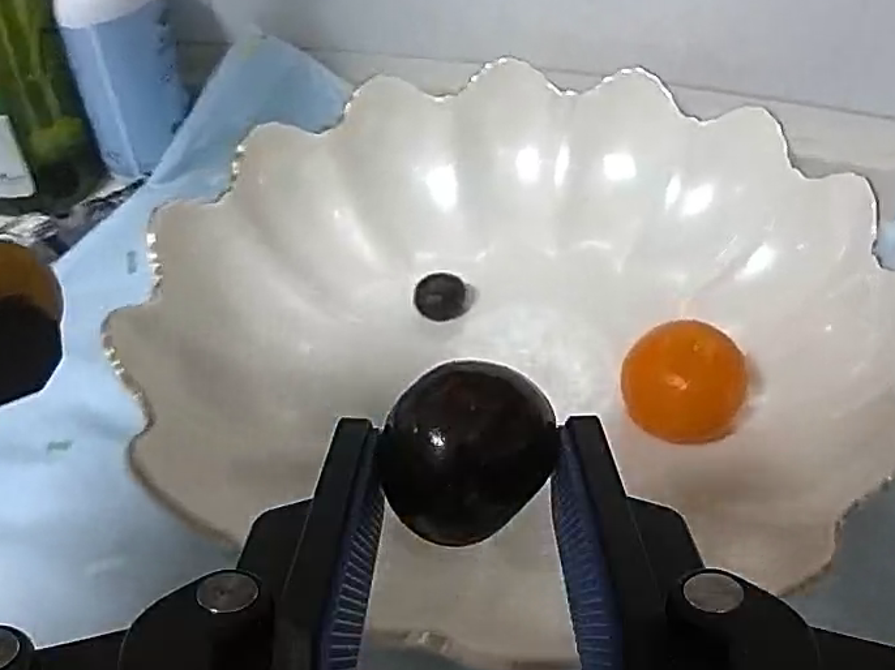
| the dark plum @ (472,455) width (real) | 29 millimetres |
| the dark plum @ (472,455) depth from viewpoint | 110 millimetres |
